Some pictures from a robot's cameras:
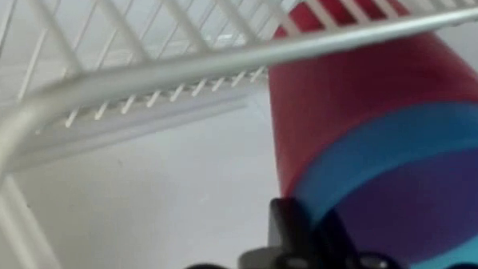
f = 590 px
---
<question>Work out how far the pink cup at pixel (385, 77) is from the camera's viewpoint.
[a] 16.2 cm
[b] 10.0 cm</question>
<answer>[a]</answer>
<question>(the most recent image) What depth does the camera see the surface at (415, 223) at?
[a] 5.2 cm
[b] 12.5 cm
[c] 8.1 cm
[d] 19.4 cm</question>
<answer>[d]</answer>
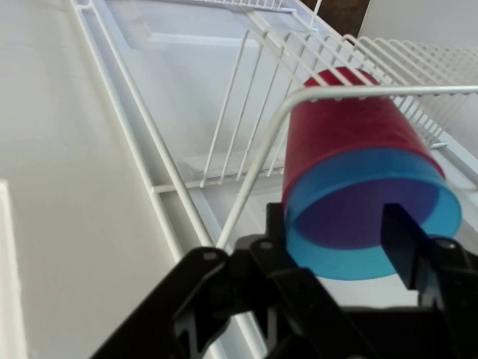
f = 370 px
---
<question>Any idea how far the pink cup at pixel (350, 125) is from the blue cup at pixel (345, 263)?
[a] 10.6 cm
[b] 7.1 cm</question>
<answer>[b]</answer>
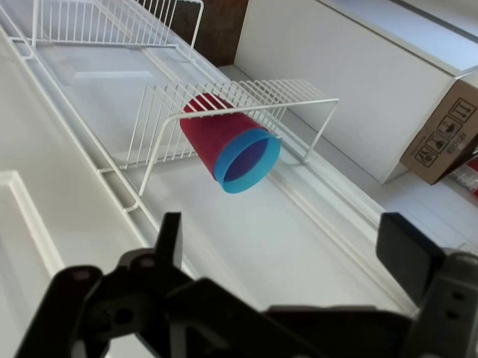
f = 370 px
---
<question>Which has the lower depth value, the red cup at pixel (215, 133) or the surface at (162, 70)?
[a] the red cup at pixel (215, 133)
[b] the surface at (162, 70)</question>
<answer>[a]</answer>
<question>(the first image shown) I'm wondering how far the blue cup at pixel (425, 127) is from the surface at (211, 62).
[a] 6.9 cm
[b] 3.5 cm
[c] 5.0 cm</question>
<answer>[a]</answer>
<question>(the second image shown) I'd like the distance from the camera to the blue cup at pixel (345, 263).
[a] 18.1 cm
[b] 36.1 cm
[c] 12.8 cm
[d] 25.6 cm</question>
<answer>[a]</answer>
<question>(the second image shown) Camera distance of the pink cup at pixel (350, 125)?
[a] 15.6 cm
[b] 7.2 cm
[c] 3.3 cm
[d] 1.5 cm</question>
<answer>[a]</answer>
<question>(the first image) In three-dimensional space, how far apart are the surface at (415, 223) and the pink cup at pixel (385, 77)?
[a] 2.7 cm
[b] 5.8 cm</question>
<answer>[b]</answer>
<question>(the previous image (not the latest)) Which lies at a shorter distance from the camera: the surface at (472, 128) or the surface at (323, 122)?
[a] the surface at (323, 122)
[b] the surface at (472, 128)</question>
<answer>[a]</answer>
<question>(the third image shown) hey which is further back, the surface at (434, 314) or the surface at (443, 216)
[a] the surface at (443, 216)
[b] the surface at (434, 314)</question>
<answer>[a]</answer>
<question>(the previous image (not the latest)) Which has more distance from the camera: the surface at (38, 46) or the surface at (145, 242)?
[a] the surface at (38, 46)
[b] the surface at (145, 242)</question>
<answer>[a]</answer>
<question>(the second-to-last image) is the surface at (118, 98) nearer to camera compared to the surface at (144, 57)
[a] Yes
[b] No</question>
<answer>[a]</answer>
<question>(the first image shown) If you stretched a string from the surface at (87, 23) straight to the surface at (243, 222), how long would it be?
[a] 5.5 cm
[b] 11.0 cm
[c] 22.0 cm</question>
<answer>[b]</answer>
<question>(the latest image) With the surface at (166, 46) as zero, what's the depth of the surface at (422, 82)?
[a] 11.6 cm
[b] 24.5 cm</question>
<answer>[b]</answer>
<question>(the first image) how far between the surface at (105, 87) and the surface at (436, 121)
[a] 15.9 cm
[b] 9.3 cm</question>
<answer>[b]</answer>
